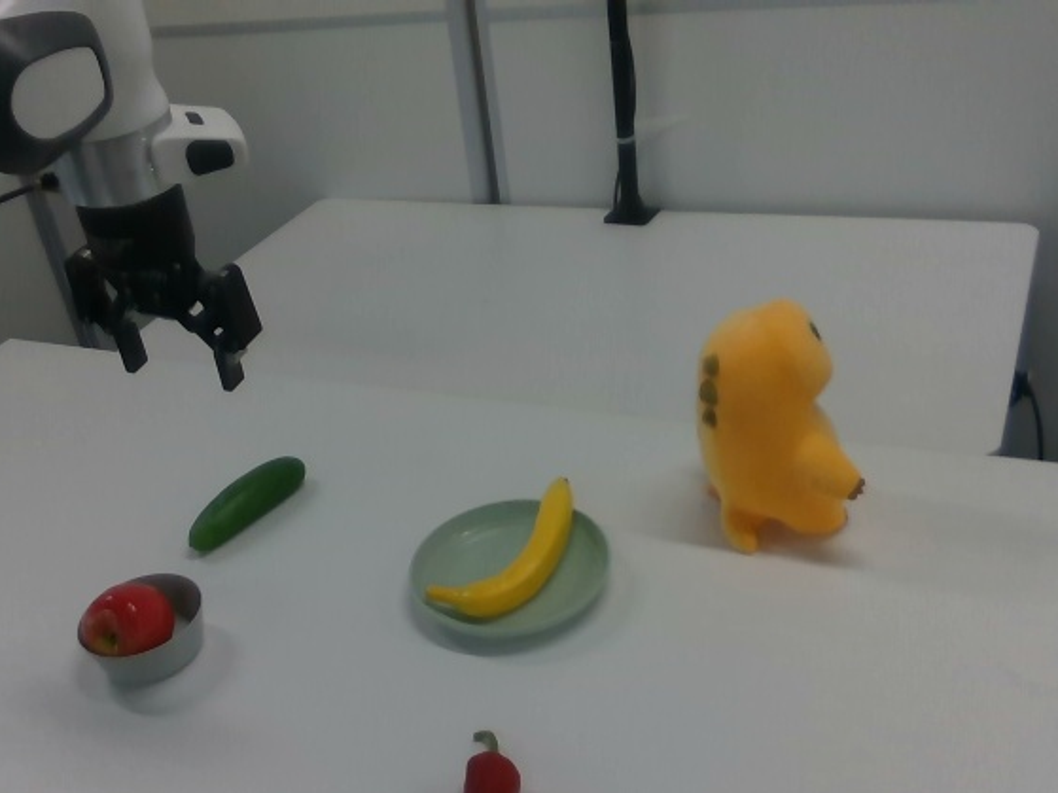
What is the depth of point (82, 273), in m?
0.87
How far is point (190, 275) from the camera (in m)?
0.84
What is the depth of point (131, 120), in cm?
75.2
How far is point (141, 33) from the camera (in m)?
0.74
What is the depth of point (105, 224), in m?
0.80
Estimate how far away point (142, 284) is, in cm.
85.6
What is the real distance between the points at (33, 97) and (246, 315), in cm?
23.9
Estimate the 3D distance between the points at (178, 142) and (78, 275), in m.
0.16
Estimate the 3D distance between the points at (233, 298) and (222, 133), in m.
0.12
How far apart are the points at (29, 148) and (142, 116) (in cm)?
10.5
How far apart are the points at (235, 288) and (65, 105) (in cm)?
19.5
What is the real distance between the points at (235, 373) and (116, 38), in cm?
26.2
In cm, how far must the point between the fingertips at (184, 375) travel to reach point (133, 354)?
4.6
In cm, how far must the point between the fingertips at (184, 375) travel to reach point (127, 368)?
4.8
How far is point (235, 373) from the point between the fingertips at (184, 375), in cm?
5.9
